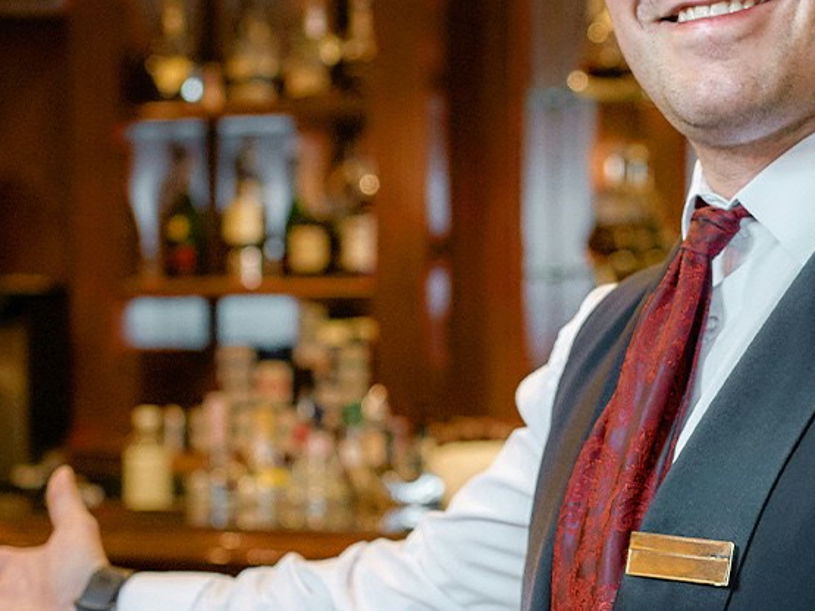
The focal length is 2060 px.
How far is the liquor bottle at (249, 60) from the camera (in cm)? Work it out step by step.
Edges: (253, 5), (253, 103)
Actual span ≈ 26.5 cm
Span in the image = 103 - 5 = 98 px
Depth = focal length · actual span / span in the image = 2060 · 26.5 / 98 = 557.0 cm
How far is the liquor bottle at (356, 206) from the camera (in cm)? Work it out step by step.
Edges: (354, 141), (353, 273)
Actual span ≈ 35.0 cm
Span in the image = √((354 - 353)² + (273 - 141)²) = 132 px
Depth = focal length · actual span / span in the image = 2060 · 35.0 / 132 = 546.2 cm
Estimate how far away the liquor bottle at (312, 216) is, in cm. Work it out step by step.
Edges: (310, 140), (309, 276)
Actual span ≈ 36.8 cm
Span in the image = √((310 - 309)² + (276 - 140)²) = 136 px
Depth = focal length · actual span / span in the image = 2060 · 36.8 / 136 = 557.4 cm
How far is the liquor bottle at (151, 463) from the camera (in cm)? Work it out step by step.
Edges: (147, 404), (147, 511)
Actual span ≈ 19.8 cm
Span in the image = 511 - 404 = 107 px
Depth = focal length · actual span / span in the image = 2060 · 19.8 / 107 = 381.2 cm
